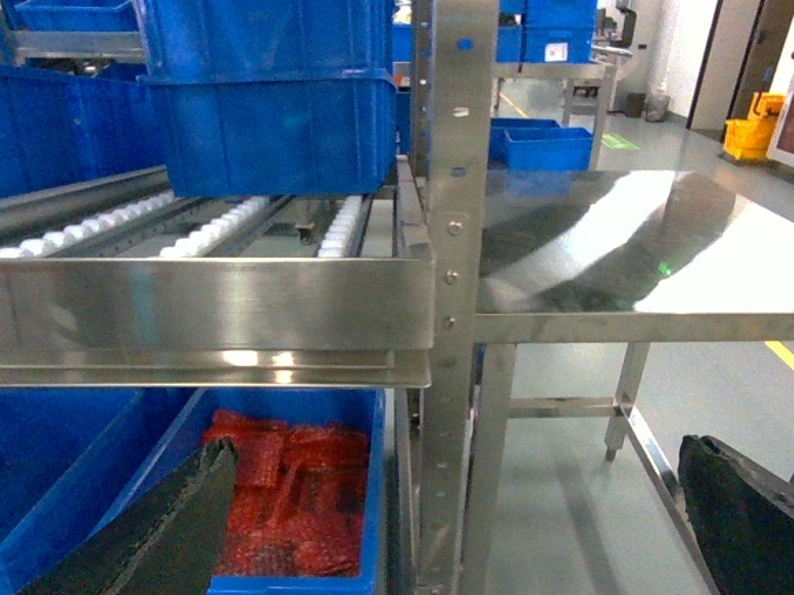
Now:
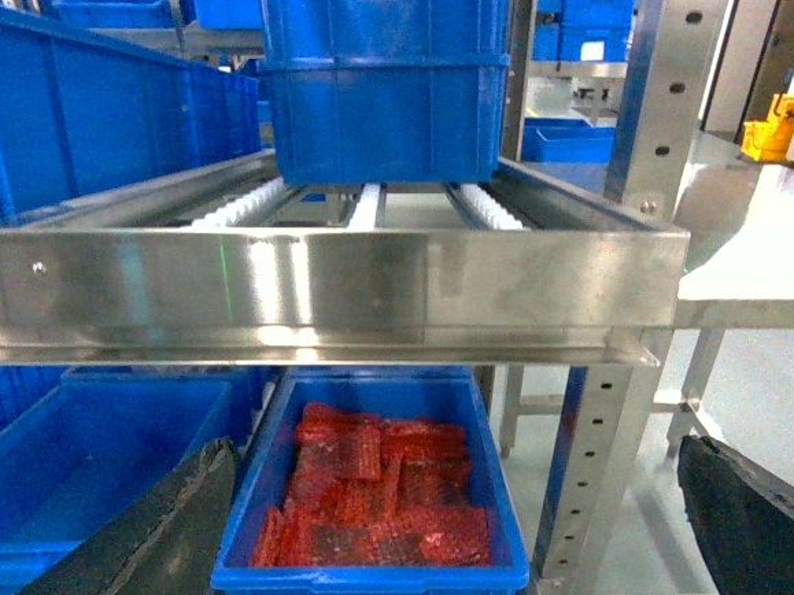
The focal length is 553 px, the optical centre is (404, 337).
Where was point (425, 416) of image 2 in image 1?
[335, 422]
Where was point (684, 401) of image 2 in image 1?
[618, 405]
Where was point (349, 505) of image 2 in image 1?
[236, 512]
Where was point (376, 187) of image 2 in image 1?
[263, 199]
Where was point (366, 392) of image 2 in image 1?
[277, 399]
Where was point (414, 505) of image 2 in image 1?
[302, 512]
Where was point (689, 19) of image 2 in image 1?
[461, 47]
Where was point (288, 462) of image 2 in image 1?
hidden
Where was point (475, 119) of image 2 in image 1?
[355, 132]
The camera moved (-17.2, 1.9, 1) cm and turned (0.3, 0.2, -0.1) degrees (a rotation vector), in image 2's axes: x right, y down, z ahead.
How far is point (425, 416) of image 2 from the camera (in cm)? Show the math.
In image 1: (335, 422)
Lens distortion: small
Corrected for the turn = (335, 422) rotated by (-0.3, -0.2, 0.1) degrees = (333, 425)
Parallax in x = 333 − 425 = -92 px
Pixels from centre = 333 − 404 = -71 px
Depth = (focal length × move right − pixels from centre × move ahead) / parallax = (553 × (-17.2) − (-71) × 1) / (-92) = (-9511.6 − (-71)) / (-92) = -9440.6 / (-92) = 102.6 cm
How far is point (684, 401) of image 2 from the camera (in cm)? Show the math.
In image 1: (618, 405)
Lens distortion: small
Corrected for the turn = (618, 405) rotated by (-0.3, -0.2, 0.1) degrees = (616, 408)
Parallax in x = 616 − 684 = -68 px
Pixels from centre = 616 − 404 = 212 px
Depth = (focal length × move right − pixels from centre × move ahead) / parallax = (553 × (-17.2) − 212 × 1) / (-68) = (-9511.6 − 212) / (-68) = -9723.6 / (-68) = 143.0 cm
